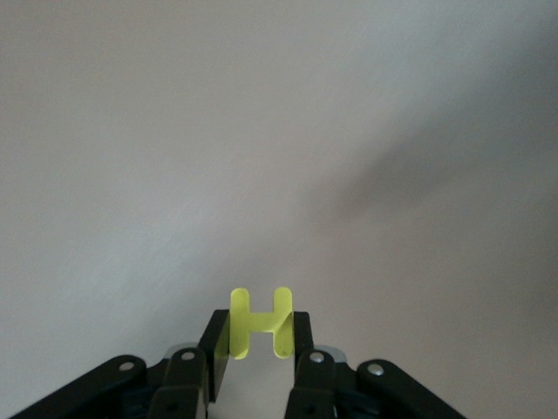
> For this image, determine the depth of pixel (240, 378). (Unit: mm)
Looks like 312 mm.
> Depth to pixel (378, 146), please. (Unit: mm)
It's 265 mm away.
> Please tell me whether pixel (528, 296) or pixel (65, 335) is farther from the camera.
Farther: pixel (65, 335)
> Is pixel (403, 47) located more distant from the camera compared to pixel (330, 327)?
no
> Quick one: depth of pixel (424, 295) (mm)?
The depth is 283 mm.
